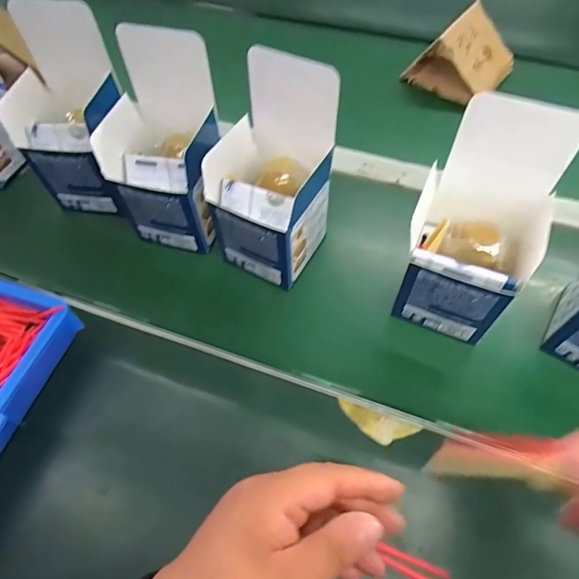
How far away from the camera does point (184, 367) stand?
45.4 centimetres

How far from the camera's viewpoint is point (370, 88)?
0.575 metres

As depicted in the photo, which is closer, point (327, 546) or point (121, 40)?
point (327, 546)

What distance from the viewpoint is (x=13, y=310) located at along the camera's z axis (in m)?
0.390

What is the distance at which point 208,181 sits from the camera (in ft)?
1.217

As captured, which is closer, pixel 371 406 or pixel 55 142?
pixel 371 406

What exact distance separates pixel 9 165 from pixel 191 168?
297mm

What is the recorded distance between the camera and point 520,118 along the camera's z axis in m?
0.300

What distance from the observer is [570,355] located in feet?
1.216

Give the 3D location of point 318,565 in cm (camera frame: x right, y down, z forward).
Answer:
(1.5, 14.3, 22.5)

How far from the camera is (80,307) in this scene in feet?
1.244

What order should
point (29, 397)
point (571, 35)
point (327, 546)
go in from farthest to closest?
point (571, 35), point (29, 397), point (327, 546)

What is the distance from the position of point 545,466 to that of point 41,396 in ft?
1.231

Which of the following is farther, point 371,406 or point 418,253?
point 371,406

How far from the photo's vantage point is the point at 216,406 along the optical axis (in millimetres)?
484

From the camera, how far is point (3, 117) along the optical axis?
1.333 feet

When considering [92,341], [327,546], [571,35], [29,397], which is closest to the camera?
[327,546]

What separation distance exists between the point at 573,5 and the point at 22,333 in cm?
101.3

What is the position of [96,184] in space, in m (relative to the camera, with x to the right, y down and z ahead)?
(-0.205, -0.111, 0.456)

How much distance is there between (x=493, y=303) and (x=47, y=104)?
1.602 ft

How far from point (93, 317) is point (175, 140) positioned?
18.3cm

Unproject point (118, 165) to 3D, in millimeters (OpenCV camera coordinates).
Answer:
(-161, -118, 407)

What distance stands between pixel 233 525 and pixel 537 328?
357 millimetres
